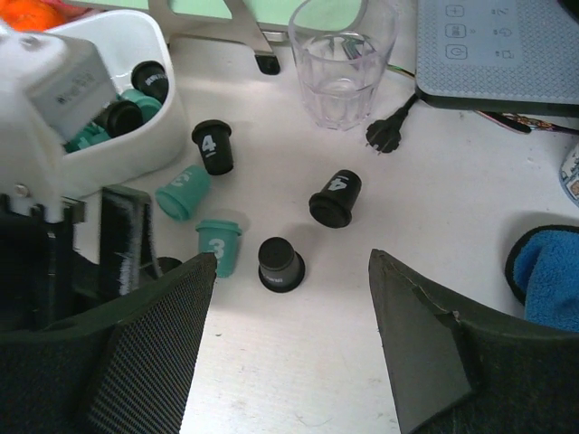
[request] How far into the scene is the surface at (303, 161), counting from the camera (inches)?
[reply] About 12.8 inches.
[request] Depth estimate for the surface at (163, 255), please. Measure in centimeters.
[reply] 30.0 centimeters, roughly.
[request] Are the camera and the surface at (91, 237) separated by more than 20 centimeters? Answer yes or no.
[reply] yes
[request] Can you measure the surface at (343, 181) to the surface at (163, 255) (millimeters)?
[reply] Somewhere around 162 millimeters.
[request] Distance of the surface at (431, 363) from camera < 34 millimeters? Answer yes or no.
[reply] no
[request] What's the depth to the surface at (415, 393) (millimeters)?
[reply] The depth is 95 millimeters.
